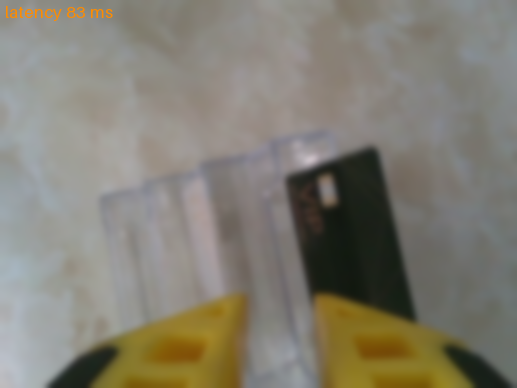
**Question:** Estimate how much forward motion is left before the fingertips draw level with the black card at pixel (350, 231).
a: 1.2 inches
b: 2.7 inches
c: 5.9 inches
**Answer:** a

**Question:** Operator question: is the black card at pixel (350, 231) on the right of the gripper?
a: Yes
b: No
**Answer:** a

